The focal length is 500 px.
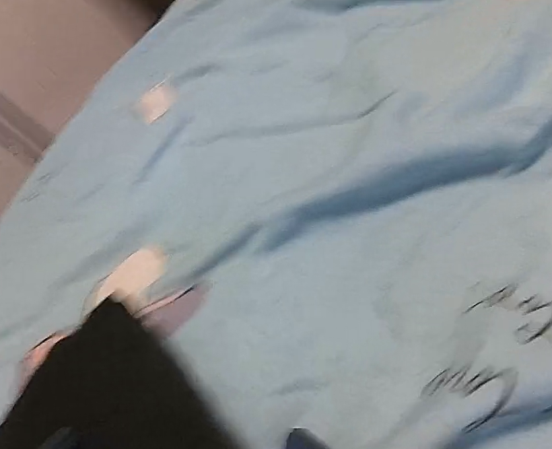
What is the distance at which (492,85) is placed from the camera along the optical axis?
0.600 feet

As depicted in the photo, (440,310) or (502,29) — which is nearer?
(440,310)

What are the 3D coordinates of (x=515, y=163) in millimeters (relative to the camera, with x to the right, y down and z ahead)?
(83, -24, 161)

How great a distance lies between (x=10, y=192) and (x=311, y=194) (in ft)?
3.748

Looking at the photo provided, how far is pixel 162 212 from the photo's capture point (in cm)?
26.9

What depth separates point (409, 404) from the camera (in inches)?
5.10

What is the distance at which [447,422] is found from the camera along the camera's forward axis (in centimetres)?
12.1

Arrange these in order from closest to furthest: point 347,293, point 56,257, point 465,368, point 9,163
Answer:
point 465,368 → point 347,293 → point 56,257 → point 9,163

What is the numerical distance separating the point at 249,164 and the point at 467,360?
0.490ft

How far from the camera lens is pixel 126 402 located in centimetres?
17.2

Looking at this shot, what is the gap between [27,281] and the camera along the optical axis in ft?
1.049

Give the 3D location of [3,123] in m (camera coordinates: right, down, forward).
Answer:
(-0.648, -0.278, 1.098)

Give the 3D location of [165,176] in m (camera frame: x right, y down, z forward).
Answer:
(-0.063, -0.029, 0.291)

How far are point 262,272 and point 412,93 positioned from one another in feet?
0.329

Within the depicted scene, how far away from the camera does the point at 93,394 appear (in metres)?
0.181

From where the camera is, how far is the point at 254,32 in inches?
13.36

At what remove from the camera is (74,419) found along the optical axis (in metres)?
0.175

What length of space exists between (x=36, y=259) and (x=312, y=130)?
226mm

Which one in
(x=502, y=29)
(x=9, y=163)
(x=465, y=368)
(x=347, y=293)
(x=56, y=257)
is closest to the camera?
(x=465, y=368)

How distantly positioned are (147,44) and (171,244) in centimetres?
35.6

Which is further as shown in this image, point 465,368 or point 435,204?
point 435,204

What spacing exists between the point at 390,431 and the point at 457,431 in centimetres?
1.9

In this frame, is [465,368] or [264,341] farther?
[264,341]
